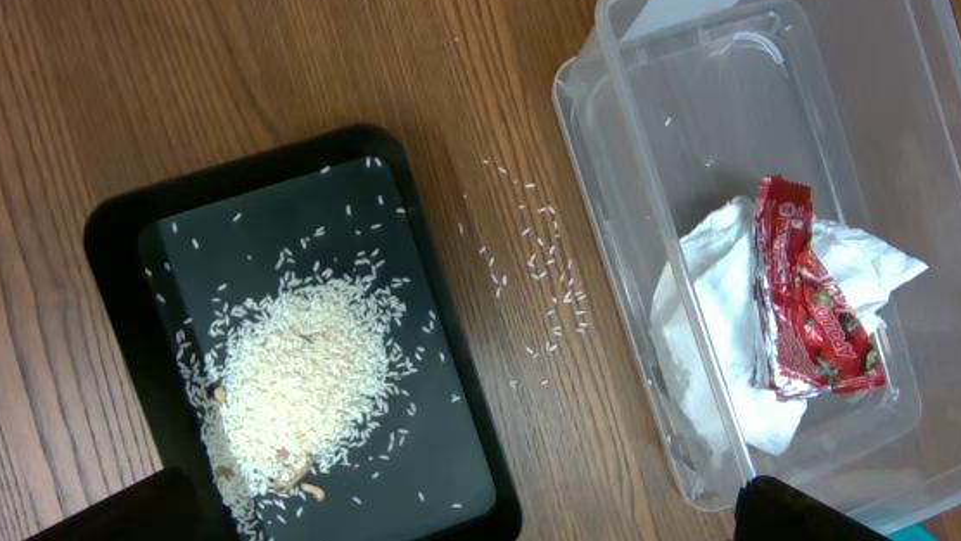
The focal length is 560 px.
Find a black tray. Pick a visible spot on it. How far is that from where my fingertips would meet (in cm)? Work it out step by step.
Where the fingertips would meet: pixel (467, 500), depth ≈ 9.5 cm
Black tray: pixel (398, 540), depth ≈ 36.9 cm
Forward = object depth − fingertip depth = 36.9 − 9.5 = 27.4 cm
Right of the fingertips ≈ -4.8 cm
Down from the fingertips ≈ 12.3 cm
Distance = √(forward² + right² + down²) = √(27.4² + (-4.8)² + 12.3²) = 30.4 cm
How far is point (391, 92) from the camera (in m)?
0.364
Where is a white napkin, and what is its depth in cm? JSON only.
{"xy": [868, 265], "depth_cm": 34.4}
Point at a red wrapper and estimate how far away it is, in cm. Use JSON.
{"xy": [818, 356], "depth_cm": 33.2}
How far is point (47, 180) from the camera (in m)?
0.343
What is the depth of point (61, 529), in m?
0.069
